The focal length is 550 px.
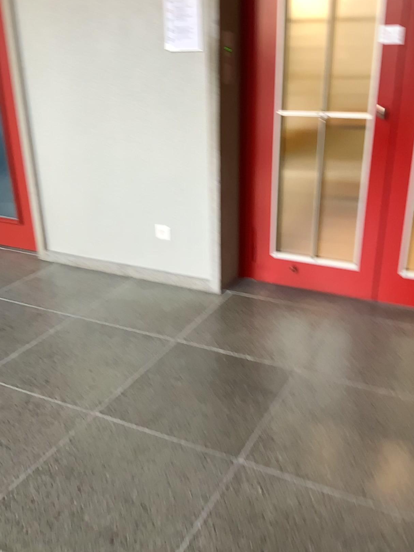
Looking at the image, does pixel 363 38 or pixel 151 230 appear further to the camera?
pixel 151 230

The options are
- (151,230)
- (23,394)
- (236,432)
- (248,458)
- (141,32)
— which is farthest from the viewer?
(151,230)

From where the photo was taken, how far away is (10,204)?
425 centimetres

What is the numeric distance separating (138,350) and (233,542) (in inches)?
50.5

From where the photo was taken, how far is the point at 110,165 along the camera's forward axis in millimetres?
3540

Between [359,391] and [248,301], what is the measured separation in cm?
105

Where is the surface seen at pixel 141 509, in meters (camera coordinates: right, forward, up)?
(-0.22, 1.85, -0.79)

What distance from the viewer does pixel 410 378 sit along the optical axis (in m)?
2.54

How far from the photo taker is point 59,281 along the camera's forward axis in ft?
12.0

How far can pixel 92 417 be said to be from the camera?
2.32 meters

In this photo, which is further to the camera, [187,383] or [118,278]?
[118,278]

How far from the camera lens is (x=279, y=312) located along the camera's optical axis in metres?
3.22

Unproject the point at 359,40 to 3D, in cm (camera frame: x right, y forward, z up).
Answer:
(79, 286, 123)

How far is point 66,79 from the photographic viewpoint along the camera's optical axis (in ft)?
11.4

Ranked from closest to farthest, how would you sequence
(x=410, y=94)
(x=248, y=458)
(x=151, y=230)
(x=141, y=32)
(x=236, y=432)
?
(x=248, y=458)
(x=236, y=432)
(x=410, y=94)
(x=141, y=32)
(x=151, y=230)

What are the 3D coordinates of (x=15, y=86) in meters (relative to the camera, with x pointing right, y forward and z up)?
(-1.27, 3.65, 1.26)

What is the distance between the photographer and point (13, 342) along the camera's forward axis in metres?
2.92

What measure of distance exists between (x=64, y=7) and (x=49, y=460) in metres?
2.62

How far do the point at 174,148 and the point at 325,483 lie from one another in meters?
2.11

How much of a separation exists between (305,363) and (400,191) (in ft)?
3.60

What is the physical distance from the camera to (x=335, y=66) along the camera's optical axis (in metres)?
2.95

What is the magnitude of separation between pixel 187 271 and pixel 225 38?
1400mm

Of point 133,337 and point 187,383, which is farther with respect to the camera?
point 133,337
